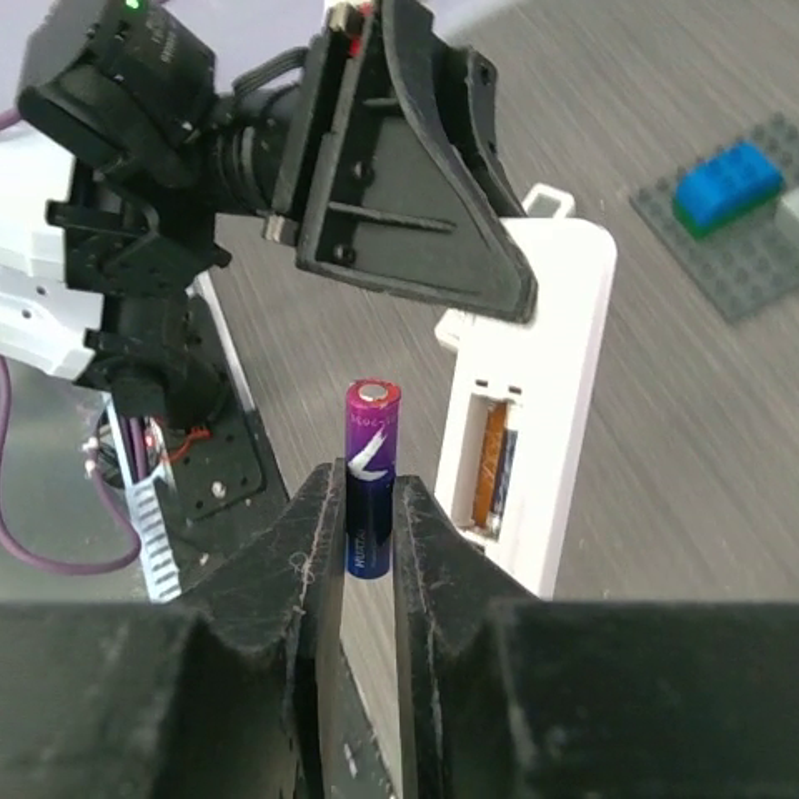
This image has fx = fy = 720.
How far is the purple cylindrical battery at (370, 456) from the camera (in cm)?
14.5
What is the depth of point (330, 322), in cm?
59.4
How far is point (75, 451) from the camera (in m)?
0.62
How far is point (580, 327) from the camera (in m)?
0.22
